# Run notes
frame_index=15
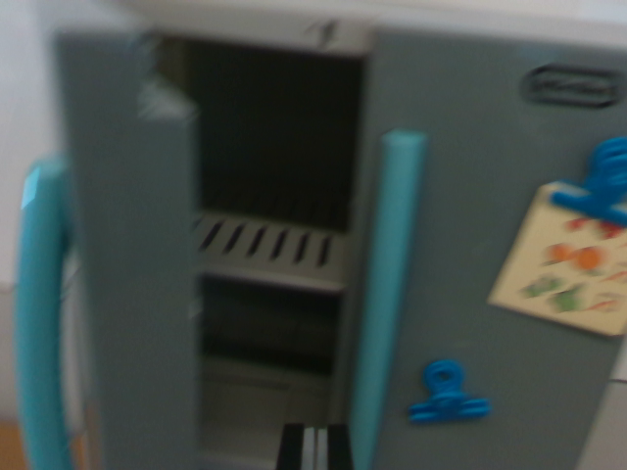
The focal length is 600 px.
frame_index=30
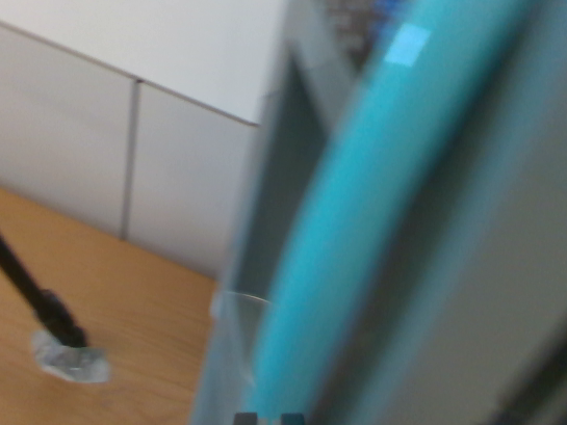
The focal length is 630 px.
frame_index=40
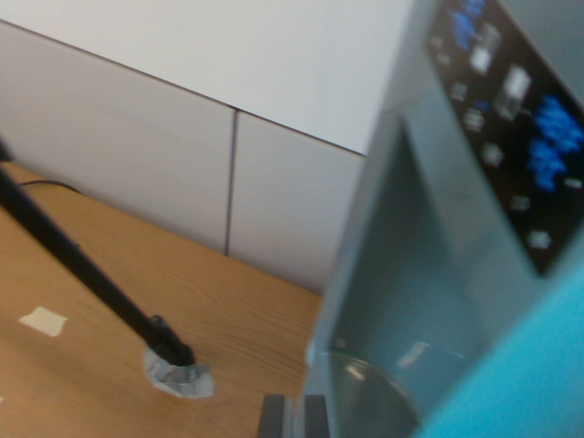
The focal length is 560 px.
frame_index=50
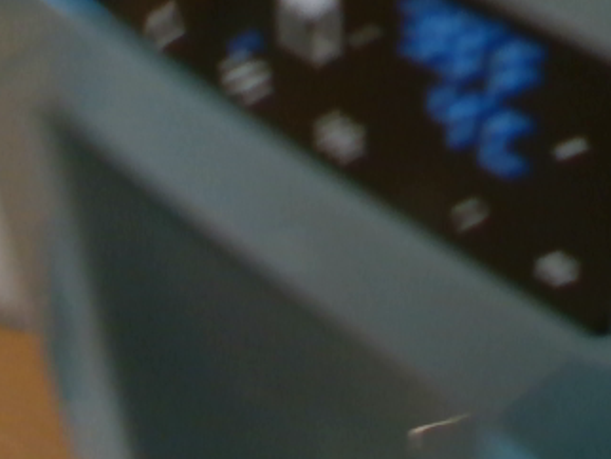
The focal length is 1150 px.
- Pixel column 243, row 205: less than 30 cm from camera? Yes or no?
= yes
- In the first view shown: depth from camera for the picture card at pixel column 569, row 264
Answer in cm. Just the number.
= 32.4
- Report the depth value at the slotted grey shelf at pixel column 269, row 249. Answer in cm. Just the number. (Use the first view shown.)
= 45.9
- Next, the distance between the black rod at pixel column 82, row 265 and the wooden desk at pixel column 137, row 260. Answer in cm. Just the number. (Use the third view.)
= 25.1
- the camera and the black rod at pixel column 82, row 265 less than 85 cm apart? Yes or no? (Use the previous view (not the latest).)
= yes
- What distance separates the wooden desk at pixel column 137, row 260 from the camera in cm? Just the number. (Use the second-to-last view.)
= 61.8
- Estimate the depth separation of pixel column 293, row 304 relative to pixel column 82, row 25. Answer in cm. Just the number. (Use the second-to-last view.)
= 9.0
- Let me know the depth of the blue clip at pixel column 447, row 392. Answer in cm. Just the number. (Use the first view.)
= 36.2
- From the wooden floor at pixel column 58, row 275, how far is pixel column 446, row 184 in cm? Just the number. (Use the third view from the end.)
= 54.9
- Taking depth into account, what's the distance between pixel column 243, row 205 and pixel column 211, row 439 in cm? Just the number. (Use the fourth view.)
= 9.3
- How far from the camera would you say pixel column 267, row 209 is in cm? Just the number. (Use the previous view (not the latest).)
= 60.2
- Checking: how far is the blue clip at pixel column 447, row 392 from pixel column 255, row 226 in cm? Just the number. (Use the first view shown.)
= 21.4
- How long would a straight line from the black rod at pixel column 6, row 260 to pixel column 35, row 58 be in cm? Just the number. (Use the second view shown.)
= 23.9
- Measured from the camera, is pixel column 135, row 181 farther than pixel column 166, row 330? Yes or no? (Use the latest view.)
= no
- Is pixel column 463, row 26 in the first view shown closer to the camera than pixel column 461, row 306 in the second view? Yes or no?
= no
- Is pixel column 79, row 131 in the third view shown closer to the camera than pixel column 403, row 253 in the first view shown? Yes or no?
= no
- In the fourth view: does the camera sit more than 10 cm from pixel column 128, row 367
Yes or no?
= yes
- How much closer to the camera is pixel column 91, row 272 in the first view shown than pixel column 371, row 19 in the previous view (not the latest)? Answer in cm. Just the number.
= 19.6
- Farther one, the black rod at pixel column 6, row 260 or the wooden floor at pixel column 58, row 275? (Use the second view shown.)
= wooden floor
